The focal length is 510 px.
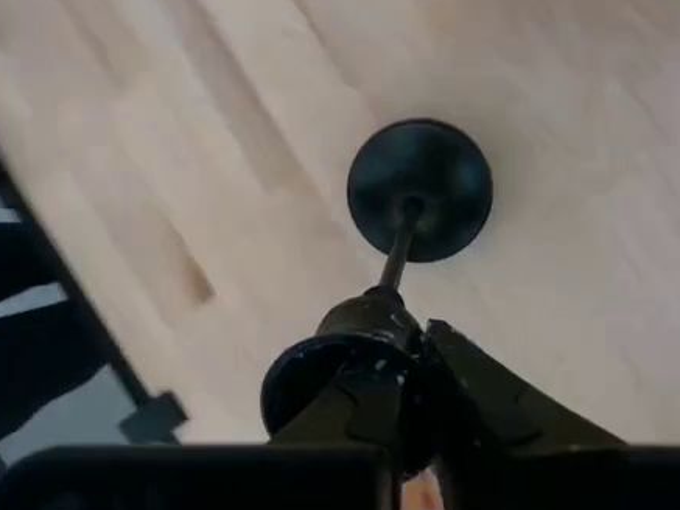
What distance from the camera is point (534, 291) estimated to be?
0.822 ft

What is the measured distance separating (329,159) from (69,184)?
0.185 metres

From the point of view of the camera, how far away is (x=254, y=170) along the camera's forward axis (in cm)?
28.9

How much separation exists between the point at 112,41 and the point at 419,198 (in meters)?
0.213

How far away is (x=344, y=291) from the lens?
28.7cm

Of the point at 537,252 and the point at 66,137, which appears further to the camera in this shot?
the point at 66,137

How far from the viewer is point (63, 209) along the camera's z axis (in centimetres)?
34.4

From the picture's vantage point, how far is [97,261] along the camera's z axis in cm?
34.4

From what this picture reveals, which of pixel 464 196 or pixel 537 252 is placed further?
pixel 537 252

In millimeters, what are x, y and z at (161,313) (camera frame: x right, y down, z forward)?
(-118, 39, 335)

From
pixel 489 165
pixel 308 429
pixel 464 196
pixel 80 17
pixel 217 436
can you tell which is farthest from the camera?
pixel 217 436

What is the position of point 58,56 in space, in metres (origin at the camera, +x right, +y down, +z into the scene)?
(-0.175, -0.124, 0.318)

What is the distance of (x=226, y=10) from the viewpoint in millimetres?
274

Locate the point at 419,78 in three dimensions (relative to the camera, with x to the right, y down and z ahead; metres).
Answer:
(0.040, -0.087, 0.248)

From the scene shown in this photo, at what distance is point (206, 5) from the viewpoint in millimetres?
278

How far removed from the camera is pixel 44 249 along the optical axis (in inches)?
14.06

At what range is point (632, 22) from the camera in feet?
0.694

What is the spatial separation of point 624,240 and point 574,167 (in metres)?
0.042

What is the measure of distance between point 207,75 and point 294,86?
0.054m

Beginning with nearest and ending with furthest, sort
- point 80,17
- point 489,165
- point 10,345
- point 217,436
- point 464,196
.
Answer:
point 464,196 < point 489,165 < point 80,17 < point 217,436 < point 10,345

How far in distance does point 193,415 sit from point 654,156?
0.313 m

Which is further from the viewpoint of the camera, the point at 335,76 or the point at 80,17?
the point at 80,17

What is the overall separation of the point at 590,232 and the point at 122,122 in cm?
27.4
